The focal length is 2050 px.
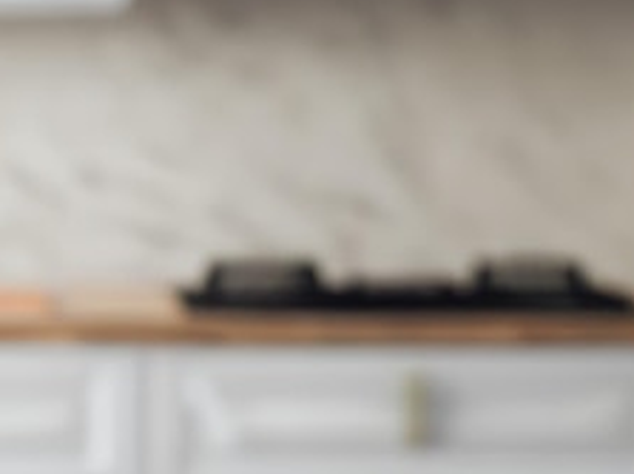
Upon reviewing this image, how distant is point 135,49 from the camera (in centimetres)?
413

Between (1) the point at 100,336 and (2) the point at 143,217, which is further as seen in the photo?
(2) the point at 143,217

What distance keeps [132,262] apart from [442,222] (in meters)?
0.63

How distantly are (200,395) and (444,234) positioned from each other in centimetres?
91

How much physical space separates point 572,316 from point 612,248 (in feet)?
2.24

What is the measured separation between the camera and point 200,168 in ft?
13.6

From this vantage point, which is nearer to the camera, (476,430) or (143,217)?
(476,430)

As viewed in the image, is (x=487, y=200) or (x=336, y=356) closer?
(x=336, y=356)

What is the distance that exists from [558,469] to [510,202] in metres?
0.86

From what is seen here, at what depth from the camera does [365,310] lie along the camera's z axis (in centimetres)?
356

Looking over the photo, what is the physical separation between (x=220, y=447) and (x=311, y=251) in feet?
2.65

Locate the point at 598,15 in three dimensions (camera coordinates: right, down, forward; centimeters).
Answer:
(56, -44, 416)

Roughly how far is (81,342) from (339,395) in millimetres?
443

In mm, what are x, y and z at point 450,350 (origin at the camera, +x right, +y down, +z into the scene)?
(222, 190, 3433)

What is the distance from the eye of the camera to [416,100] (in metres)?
4.16

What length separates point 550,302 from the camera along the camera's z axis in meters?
3.65

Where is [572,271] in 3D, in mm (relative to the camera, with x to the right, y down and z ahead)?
(467, 63, 3790)

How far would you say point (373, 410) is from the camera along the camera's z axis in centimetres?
344

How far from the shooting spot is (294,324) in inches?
135

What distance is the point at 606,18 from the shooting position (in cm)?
417

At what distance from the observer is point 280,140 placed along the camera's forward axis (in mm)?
4151
